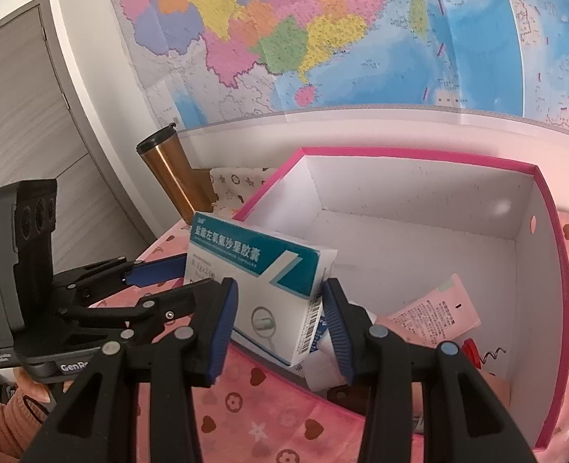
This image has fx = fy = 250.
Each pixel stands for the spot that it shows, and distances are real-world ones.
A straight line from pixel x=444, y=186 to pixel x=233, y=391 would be 30.7 cm long.
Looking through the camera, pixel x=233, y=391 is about 21.0 cm away.
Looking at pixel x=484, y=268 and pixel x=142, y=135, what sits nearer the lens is pixel x=484, y=268.
